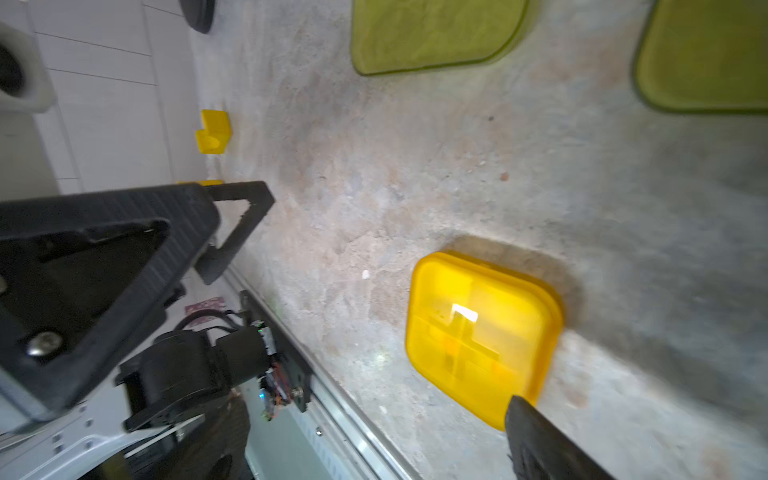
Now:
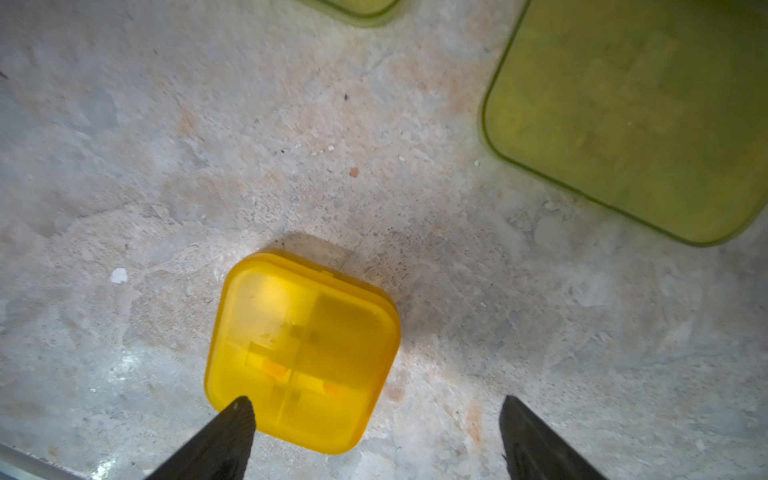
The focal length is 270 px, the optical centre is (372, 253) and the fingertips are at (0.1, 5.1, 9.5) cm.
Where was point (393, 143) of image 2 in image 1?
[538, 140]
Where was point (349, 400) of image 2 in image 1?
[507, 377]
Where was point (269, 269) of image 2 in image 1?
[438, 262]
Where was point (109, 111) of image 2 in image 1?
[359, 181]
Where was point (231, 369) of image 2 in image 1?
[419, 337]
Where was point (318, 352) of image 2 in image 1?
[477, 329]
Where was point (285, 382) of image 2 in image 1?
[454, 352]
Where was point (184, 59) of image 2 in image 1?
[389, 138]
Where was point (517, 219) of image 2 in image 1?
[744, 177]
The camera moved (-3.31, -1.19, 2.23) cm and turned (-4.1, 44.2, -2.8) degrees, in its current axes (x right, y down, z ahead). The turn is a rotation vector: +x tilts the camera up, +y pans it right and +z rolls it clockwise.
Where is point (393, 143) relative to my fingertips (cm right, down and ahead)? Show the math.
Match in image 1: (538, 140)
Lens distortion: small
Without the rotation = (538, 140) rotated by (4.1, -44.2, 2.8) degrees = (318, 136)
Shift in x = 318 - 393 = -75 px
Pixels from centre = 318 - 372 = -54 px
Depth = (focal length * move right - pixels from centre * move ahead) / shift = (270 * (-3.31) - (-54) * 2.23) / (-75) = (-893.7 - (-120.42)) / (-75) = -773.28 / (-75) = 10.3 cm
Right of the camera: about 0.8 cm
Down from the camera: about -3.9 cm
Offset = (right, down, depth) - fingertips = (0.8, -3.9, 10.3) - (0.1, 5.1, 9.5) = (0.7, -9.0, 0.8) cm
Would closing now pinch that exact spot? no
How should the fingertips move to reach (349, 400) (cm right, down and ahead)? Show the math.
Match in image 1: (507, 377)
Lens distortion: small
Without the rotation = (507, 377) rotated by (4.1, -44.2, 2.8) degrees = (280, 349)
Shift in x = 280 - 349 = -69 px
Pixels from centre = 280 - 372 = -92 px
Depth = (focal length * move right - pixels from centre * move ahead) / shift = (270 * (-3.31) - (-92) * 2.23) / (-69) = (-893.7 - (-205.16)) / (-69) = -688.54 / (-69) = 10.0 cm
Right of the camera: about -0.8 cm
Down from the camera: about 5.0 cm
Offset = (right, down, depth) - fingertips = (-0.8, 5.0, 10.0) - (0.1, 5.1, 9.5) = (-0.9, -0.1, 0.5) cm
Would closing now pinch that exact spot? yes
